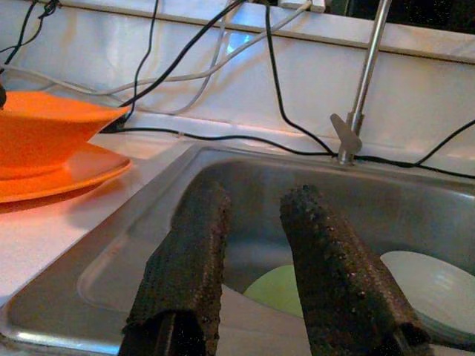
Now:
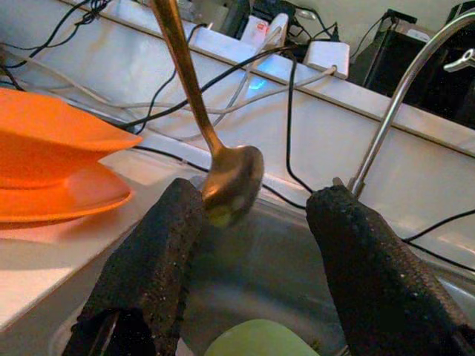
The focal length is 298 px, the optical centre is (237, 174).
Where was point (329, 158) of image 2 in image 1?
[323, 98]
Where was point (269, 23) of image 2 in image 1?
out of view
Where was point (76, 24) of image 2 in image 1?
[39, 18]
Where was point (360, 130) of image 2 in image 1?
[348, 62]
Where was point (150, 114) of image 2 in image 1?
[136, 94]
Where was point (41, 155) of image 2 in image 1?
[31, 135]
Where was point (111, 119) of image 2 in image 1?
hidden
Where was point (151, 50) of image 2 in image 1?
[120, 30]
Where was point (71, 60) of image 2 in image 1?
[46, 58]
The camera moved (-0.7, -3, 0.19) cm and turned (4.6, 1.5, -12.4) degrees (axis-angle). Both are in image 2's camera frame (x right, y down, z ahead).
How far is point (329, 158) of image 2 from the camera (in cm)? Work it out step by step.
Match in image 1: (323, 98)
Lens distortion: small
Without the rotation = (323, 98) rotated by (-4.6, -1.5, 12.4) degrees = (325, 142)
Parallax in y = 142 − 158 = -16 px
Pixels from centre = 142 − 174 = -32 px
Depth = (focal length × move down − pixels from centre × move ahead) / parallax = (298 × (-3) − (-32) × 0.19) / (-16) = (-894 − (-6.08)) / (-16) = -887.92 / (-16) = 55.5 cm
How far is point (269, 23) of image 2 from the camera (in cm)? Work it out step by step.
Match in image 1: out of view, so can't triangulate
Estimated depth ≈ 57.9 cm
